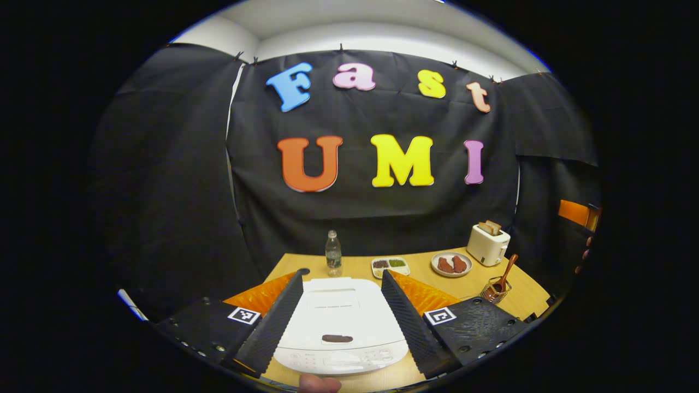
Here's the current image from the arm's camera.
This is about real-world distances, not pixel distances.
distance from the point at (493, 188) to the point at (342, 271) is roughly 98.5 centimetres
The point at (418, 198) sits 83.5 centimetres from the camera.
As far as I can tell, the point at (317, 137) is 79.8 centimetres from the camera.
